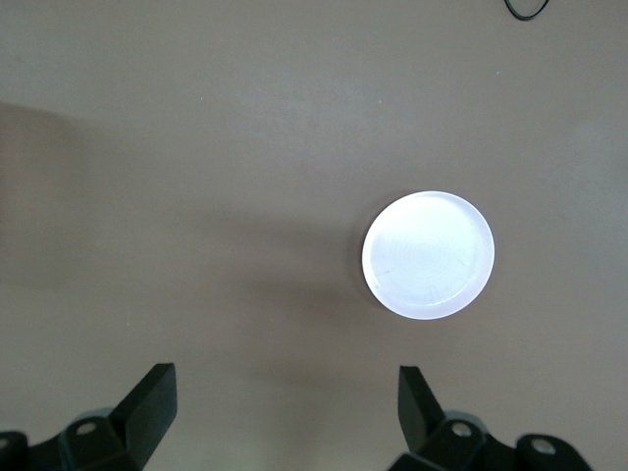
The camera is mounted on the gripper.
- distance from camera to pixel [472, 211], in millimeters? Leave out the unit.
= 525
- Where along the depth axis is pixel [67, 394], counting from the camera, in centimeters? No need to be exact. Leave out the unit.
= 60
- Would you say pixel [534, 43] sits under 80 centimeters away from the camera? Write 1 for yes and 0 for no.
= 1
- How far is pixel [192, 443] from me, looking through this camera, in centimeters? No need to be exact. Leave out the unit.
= 61
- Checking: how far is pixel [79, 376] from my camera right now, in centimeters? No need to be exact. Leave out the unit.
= 59
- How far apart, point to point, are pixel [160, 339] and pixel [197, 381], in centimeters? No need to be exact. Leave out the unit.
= 9
